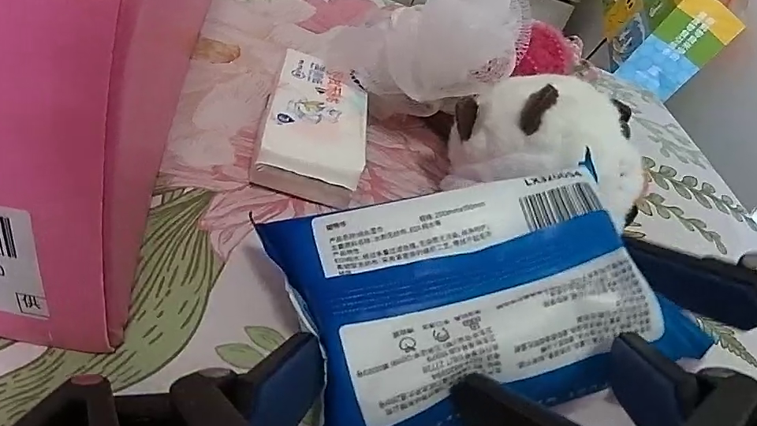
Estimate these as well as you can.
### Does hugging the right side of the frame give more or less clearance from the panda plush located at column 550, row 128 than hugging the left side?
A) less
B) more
A

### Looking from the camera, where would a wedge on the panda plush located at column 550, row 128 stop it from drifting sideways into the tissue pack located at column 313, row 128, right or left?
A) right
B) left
B

